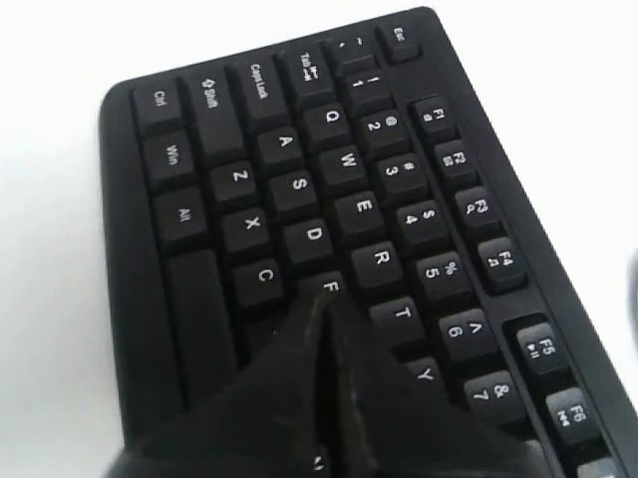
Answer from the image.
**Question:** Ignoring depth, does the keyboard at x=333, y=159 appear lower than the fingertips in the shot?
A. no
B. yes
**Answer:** A

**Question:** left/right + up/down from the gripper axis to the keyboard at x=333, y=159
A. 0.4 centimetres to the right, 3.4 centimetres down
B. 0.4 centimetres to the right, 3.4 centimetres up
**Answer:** B

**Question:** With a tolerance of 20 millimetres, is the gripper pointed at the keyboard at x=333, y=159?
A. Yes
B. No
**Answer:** B

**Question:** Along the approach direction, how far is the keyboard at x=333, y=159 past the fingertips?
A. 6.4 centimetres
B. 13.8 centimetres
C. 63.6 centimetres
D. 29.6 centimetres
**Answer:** A

